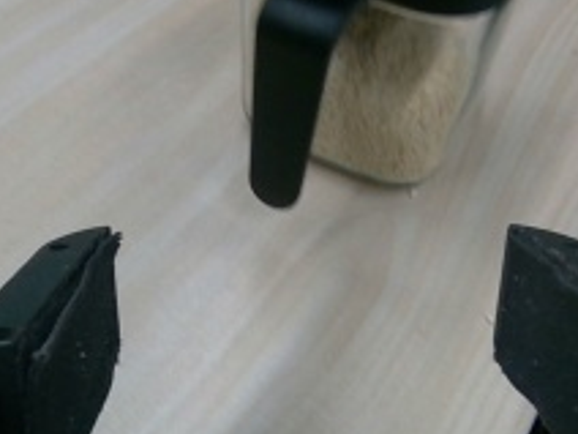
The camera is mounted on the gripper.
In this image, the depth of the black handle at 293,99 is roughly 14.3 cm.
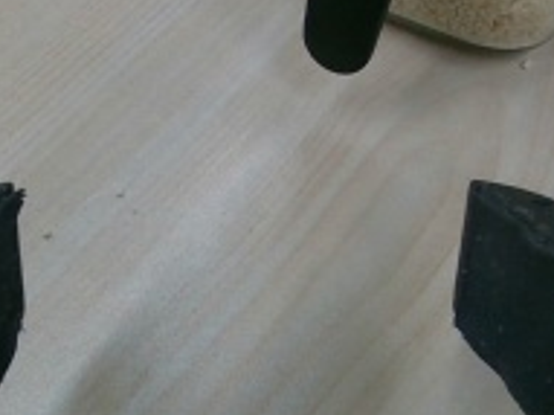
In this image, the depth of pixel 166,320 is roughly 12.8 cm.
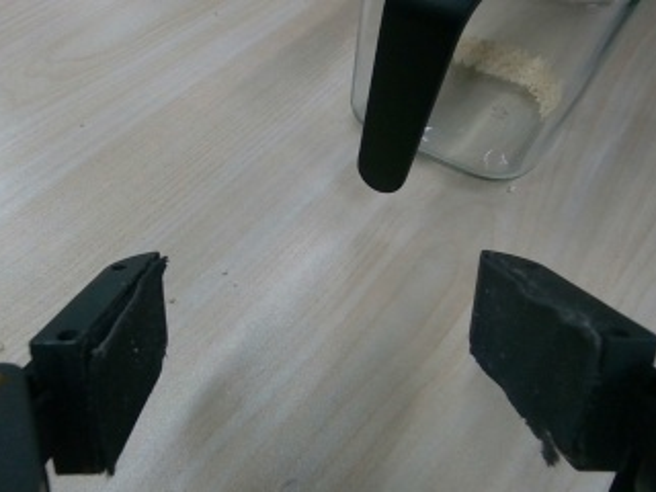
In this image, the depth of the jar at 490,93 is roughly 18.9 cm.
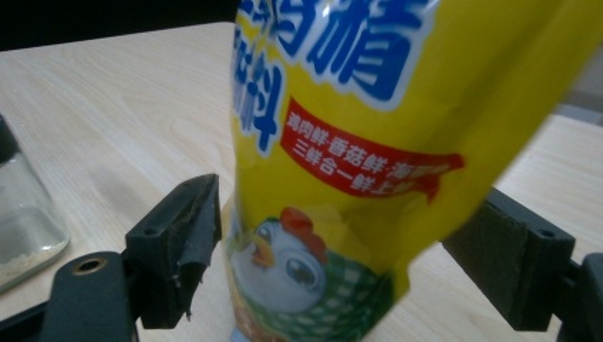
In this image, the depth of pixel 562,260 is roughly 6.4 cm.
